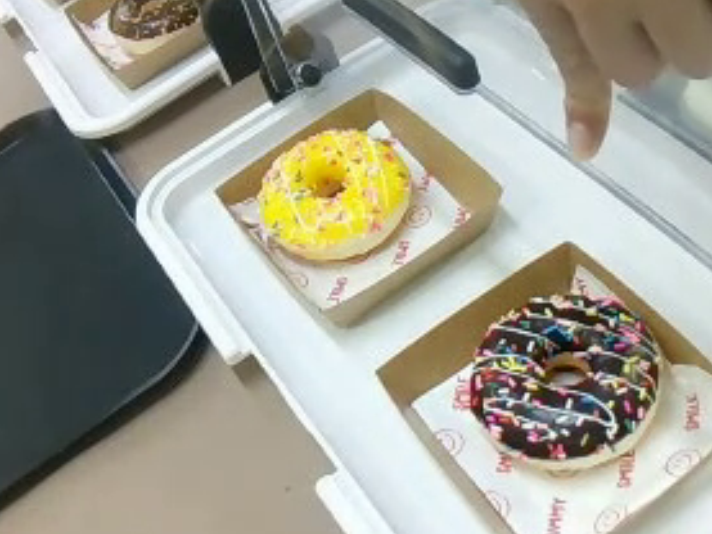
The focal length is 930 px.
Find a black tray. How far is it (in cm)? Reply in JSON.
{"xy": [11, 322], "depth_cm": 61.6}
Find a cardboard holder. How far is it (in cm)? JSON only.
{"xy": [371, 109], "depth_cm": 61.3}
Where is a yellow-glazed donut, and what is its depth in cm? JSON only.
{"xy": [335, 193], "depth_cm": 56.8}
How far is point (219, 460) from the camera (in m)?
0.503
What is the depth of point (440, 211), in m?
0.561
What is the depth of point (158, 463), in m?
0.513
